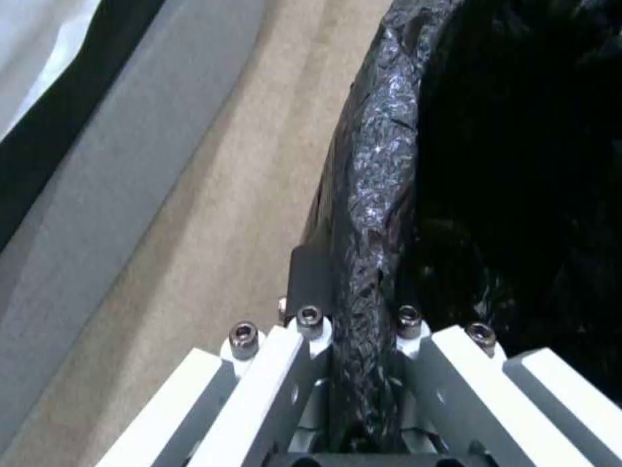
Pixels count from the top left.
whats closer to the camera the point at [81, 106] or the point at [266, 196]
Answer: point at [81, 106]
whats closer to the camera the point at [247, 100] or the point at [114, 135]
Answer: point at [114, 135]
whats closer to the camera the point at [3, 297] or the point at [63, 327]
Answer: point at [3, 297]
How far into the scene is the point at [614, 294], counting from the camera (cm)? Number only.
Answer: 19.4
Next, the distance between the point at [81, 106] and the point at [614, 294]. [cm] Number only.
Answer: 49.9
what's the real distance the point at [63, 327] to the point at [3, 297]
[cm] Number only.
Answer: 10.0
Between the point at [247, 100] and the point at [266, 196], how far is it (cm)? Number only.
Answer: 18.6
